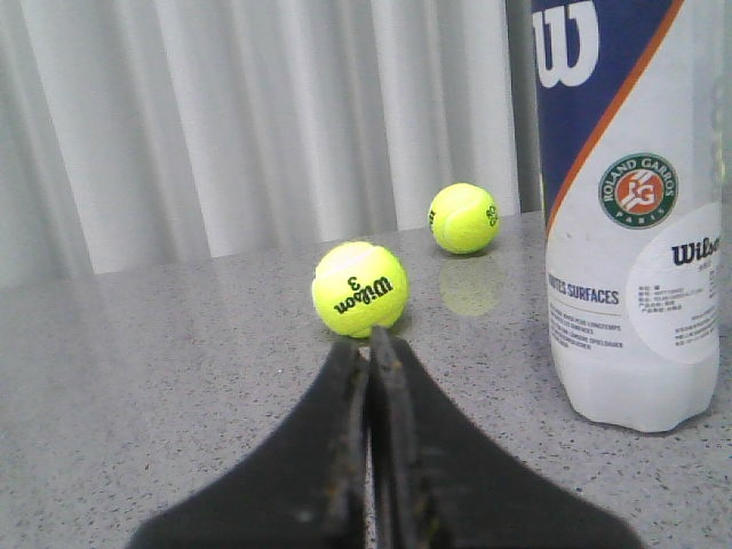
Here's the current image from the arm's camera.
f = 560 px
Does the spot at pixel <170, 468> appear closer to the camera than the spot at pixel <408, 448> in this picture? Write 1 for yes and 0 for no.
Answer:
0
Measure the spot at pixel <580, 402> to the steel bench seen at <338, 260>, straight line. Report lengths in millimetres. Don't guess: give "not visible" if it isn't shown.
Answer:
not visible
